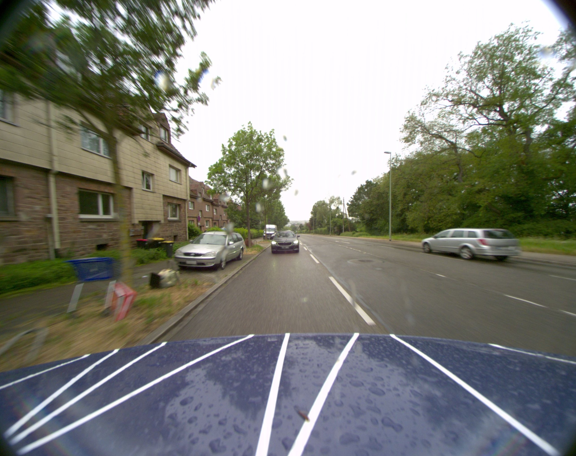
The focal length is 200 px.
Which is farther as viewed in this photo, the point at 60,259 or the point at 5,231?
the point at 60,259

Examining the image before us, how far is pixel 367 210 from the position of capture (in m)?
44.4

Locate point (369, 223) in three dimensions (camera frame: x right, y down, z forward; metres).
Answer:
(17.92, -0.89, 45.21)

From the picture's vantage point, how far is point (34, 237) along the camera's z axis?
6610mm

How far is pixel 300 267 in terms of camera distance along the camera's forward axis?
925 centimetres

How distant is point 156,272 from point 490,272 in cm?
1235

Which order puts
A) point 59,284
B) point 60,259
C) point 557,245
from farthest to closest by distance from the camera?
point 557,245 → point 60,259 → point 59,284

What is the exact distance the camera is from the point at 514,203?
21.9 m

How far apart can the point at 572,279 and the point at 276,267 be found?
9.76m

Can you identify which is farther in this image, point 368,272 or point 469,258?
point 469,258

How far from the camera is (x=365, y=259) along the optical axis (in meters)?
10.9

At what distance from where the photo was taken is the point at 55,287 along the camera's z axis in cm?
572

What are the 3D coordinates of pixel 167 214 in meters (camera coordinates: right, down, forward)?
(-8.27, -0.93, 13.99)

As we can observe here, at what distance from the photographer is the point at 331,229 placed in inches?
2274

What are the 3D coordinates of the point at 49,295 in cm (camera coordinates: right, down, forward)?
(-607, 171, 517)

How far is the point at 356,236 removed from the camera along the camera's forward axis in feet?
130

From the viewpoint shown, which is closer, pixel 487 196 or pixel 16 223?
pixel 16 223

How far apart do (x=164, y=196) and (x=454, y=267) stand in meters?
16.3

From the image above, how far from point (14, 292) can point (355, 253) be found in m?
13.5

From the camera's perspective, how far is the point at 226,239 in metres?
9.02

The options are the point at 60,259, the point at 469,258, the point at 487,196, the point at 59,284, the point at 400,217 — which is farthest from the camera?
the point at 400,217

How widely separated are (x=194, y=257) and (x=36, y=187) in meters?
5.52

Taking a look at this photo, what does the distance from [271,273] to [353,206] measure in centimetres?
5267
